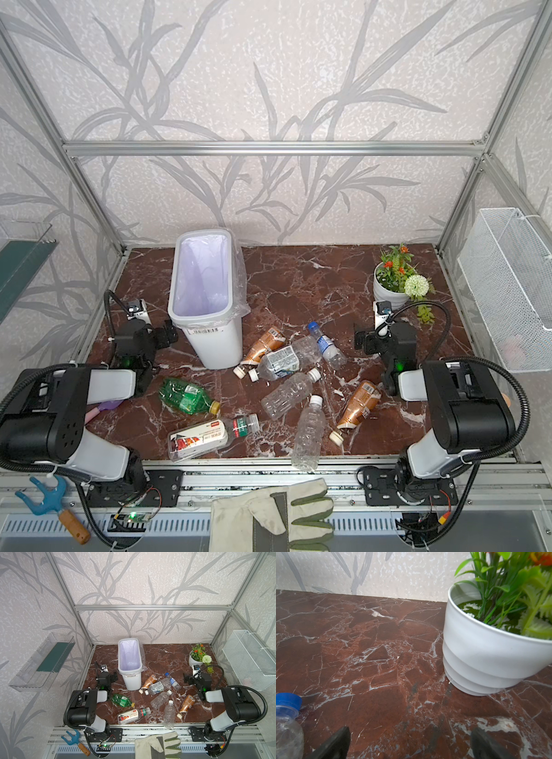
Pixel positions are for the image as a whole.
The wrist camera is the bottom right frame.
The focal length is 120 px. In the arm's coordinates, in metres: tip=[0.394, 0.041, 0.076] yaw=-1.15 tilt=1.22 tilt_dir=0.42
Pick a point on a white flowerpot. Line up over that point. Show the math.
White flowerpot: pixel (493, 657)
Going straight down, the gripper lands at: (407, 750)
Error right in the picture ≈ 0.078 m
Error up in the picture ≈ 0.050 m
Picture right, in the arm's axes = (cos(yaw), sin(yaw)) = (cos(-1.15), sin(-1.15)) = (0.408, -0.913)
Picture up, in the arm's axes = (-sin(yaw), cos(yaw)) = (0.913, 0.408)
Move = error right × picture right + error up × picture up = 0.078 × (0.408, -0.913) + 0.050 × (0.913, 0.408) = (0.077, -0.051) m
Goal = tip + move = (0.394, 0.041) + (0.077, -0.051) = (0.471, -0.010) m
Length of the move = √(0.077² + (-0.051)²) = 0.092 m
Lined up to begin with (within 0.02 m)? 0.092 ≥ 0.02, so no
